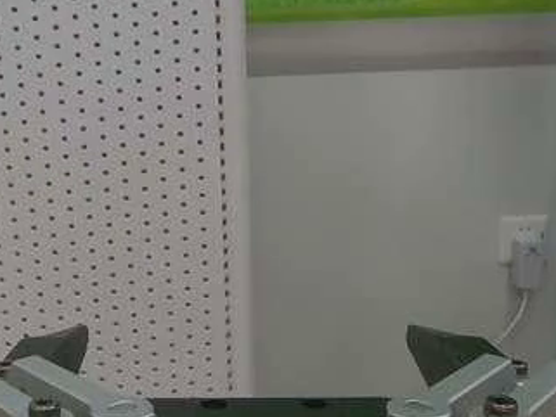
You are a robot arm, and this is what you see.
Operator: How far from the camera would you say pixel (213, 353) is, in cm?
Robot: Estimated at 65.7 cm.
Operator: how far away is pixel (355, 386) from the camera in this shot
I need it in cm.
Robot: Close to 127.8 cm.
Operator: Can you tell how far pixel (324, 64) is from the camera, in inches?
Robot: 44.5 in.
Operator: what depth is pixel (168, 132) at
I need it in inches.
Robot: The camera is 23.6 in from pixel (168, 132).
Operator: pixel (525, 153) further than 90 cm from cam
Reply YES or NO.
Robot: YES
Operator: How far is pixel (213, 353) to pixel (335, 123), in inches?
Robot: Around 23.5 in.
